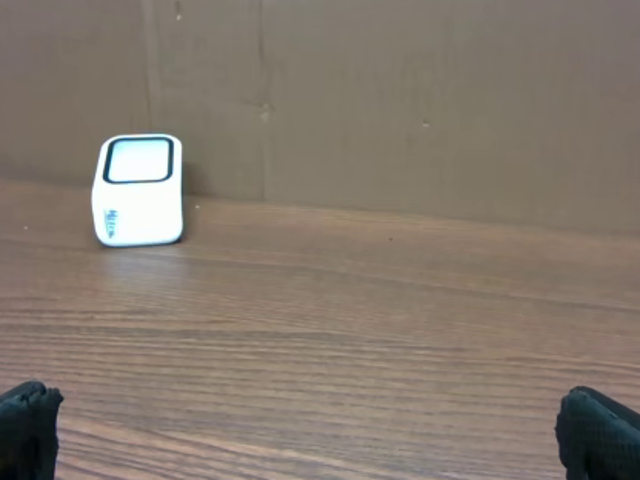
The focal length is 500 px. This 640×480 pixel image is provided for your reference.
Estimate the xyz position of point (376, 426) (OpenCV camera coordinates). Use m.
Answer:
(0.036, 0.121, 0.326)

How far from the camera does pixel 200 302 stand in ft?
1.457

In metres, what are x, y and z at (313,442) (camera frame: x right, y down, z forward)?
(-0.004, 0.126, 0.315)

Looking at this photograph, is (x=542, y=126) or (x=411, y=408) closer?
(x=411, y=408)

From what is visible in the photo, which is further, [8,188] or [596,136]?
[8,188]

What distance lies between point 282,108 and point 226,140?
8.5 cm

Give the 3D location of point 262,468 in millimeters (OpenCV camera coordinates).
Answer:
(-34, 134, 297)

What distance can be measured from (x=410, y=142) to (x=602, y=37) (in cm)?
22.3

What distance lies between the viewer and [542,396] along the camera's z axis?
355mm

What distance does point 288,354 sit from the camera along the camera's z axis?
0.387m

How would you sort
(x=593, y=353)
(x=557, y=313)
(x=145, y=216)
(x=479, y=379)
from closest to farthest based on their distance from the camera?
(x=479, y=379)
(x=593, y=353)
(x=557, y=313)
(x=145, y=216)

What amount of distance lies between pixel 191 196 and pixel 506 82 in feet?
1.351

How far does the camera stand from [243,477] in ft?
0.951

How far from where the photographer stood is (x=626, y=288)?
488 millimetres

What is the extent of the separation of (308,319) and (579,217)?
373mm

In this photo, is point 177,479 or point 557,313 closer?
point 177,479

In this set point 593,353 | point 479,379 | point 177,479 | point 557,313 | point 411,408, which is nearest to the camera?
point 177,479

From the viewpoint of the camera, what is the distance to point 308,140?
0.609 metres

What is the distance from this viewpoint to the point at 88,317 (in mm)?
420

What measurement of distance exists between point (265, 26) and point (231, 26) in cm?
4.0

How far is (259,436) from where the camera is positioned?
317 millimetres

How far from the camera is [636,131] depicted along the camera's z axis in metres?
0.541

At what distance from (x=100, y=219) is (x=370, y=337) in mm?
301
